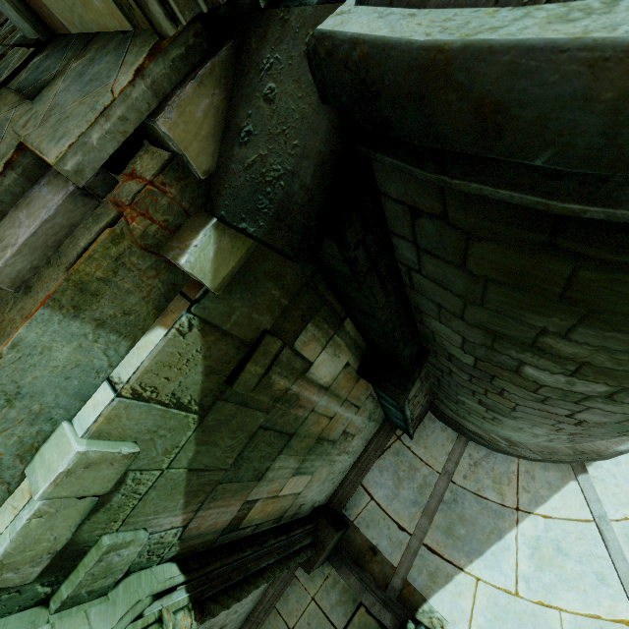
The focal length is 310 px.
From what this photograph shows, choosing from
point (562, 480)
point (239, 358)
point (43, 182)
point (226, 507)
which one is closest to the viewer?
point (43, 182)

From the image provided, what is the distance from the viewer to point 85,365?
6.43ft

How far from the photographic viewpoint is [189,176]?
1.86 m

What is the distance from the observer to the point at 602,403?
2762mm

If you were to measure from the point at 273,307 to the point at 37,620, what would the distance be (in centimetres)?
290

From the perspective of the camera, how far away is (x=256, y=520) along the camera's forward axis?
480cm

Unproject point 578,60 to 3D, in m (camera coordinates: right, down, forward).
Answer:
(0.58, -0.56, 0.69)

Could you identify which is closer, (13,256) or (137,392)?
(13,256)

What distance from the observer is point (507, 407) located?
4172mm

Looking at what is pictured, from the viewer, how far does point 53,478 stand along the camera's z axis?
1864 mm

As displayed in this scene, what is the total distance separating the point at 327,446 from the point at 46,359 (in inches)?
187

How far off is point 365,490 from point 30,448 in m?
7.25

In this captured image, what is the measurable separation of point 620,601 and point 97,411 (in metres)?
8.71

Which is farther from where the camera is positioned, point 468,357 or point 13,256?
point 468,357

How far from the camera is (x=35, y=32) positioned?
2.36m

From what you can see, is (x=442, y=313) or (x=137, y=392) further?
(x=442, y=313)

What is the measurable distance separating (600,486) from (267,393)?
714 cm

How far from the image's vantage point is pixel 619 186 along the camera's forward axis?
92 cm

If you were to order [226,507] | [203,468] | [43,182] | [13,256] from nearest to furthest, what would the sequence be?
[13,256]
[43,182]
[203,468]
[226,507]

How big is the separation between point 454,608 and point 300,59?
8.88 m

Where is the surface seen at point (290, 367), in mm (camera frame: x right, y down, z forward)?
(-263, 573, 3430)

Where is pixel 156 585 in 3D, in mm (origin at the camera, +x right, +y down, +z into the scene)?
(-1566, 2689, 3123)

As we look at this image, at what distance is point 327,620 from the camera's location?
677 centimetres
